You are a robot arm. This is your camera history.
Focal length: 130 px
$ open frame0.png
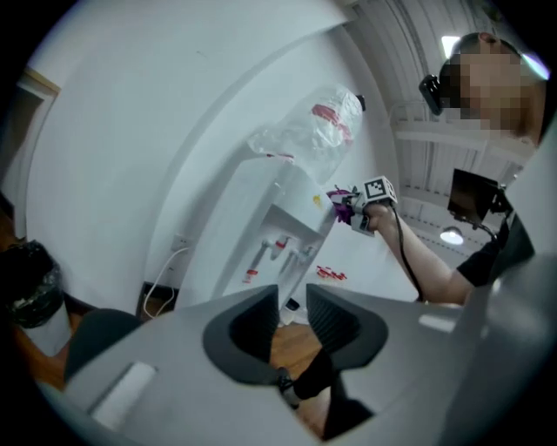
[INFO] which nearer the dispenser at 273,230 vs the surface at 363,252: The dispenser at 273,230
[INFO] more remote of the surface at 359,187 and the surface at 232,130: The surface at 359,187
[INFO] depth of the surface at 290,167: 24.8 cm
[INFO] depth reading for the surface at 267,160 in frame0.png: 28.9 cm
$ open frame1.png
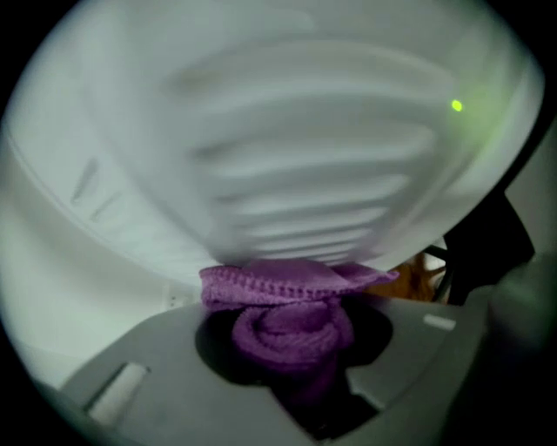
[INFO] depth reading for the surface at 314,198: 4.6 cm
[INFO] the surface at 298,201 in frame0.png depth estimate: 28.8 cm
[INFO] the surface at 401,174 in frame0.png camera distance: 214.0 cm
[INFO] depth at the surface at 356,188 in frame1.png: 4.2 cm
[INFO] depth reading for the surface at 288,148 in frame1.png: 3.0 cm
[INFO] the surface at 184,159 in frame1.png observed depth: 2.7 cm
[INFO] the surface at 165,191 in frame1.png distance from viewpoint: 3.4 cm
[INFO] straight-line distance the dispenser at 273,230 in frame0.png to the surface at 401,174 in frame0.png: 330.0 cm
